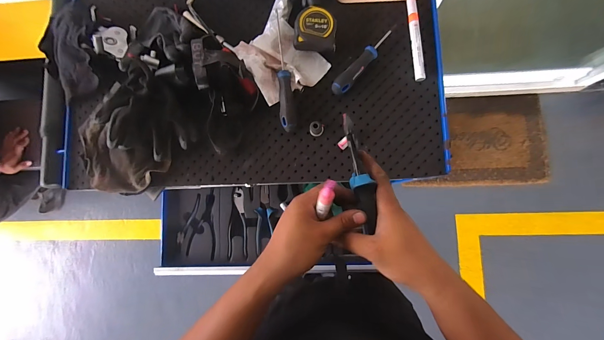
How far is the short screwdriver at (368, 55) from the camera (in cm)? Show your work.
Opposite edges: (396, 25), (332, 92)
Physical size across the line of sight: about 15.5 cm
Apparent size = sqrt((396 - 332)^2 + (92 - 25)^2) = 93 px
Focal length: about 270 px
Depth = focal length * physical size / apparent size = 270 * 15.5 / 93 = 45.0 cm
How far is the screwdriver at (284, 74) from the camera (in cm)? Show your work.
Opposite edges: (277, 10), (285, 130)
Physical size across the line of sight: about 20.4 cm
Apparent size = sqrt((285 - 277)^2 + (130 - 10)^2) = 120 px
Depth = focal length * physical size / apparent size = 270 * 20.4 / 120 = 45.9 cm
